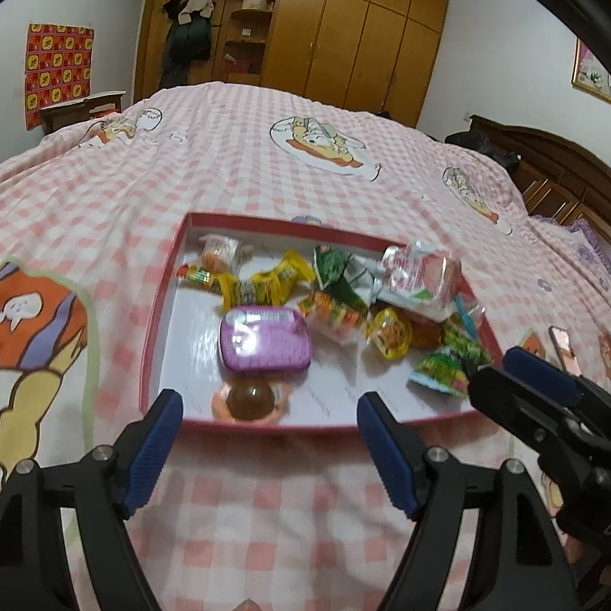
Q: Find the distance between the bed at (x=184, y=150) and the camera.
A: 43.3 centimeters
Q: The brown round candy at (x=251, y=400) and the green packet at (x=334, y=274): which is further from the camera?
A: the green packet
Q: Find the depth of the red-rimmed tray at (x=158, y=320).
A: 17.0 centimeters
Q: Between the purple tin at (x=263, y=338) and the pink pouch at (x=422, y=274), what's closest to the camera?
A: the purple tin
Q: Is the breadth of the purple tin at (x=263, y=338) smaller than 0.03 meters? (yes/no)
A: no
